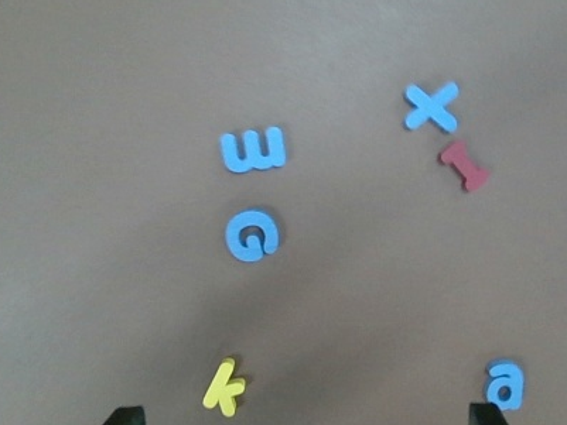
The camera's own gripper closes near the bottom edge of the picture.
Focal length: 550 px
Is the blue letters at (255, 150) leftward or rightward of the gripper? To center on the blue letters at (255, 150), the arm must translate left.
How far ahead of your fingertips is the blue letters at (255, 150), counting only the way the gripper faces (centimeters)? The gripper's remaining advance to be level with the blue letters at (255, 150) is 17.5cm.
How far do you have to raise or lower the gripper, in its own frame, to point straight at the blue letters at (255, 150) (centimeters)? For the arm to point straight at the blue letters at (255, 150), its up/down shift in the gripper's own frame is 7.8cm up.
